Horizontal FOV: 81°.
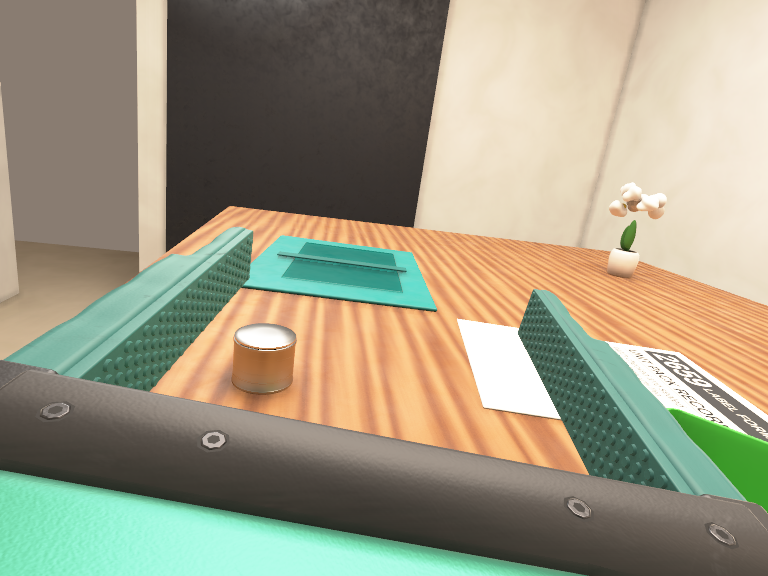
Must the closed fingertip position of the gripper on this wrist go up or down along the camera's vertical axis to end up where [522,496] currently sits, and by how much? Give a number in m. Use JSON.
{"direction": "down", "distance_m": 0.035}

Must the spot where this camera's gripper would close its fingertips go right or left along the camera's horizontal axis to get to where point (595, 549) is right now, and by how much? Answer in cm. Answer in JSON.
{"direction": "right", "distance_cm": 2.8}

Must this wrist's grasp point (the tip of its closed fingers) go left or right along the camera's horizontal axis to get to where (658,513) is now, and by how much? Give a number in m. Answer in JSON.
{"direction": "right", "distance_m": 0.043}

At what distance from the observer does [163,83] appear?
2.275 metres

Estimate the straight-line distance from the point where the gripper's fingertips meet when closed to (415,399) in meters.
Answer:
0.335

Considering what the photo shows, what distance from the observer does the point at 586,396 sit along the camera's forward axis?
0.143 m

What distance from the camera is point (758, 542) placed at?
0.073 metres

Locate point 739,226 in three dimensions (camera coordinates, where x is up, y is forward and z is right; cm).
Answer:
(25.3, 185.2, 146.5)

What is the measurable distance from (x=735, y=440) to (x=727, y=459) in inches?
0.67

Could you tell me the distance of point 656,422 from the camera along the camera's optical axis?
0.120 metres

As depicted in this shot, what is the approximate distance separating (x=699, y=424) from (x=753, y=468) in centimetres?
4.3

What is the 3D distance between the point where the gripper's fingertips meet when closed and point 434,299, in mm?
707

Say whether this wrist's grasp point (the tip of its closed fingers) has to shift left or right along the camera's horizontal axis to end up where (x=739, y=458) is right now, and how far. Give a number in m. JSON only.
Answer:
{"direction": "right", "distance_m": 0.266}

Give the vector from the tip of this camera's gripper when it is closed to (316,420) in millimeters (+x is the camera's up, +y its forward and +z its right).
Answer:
(-134, 240, -70)

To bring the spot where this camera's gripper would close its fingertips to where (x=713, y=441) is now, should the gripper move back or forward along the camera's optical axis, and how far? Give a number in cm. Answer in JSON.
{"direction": "forward", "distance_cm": 14.0}

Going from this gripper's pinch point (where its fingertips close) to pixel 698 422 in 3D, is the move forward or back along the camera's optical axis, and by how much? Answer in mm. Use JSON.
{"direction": "forward", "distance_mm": 144}

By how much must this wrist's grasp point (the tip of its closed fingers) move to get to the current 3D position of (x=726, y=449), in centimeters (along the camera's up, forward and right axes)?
(-12.6, 13.5, 25.9)

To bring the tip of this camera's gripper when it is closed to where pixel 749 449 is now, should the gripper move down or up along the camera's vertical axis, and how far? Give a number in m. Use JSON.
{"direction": "down", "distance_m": 0.123}

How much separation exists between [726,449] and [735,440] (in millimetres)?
10

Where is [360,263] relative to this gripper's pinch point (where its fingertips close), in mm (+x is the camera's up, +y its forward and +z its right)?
(55, 842, -58)
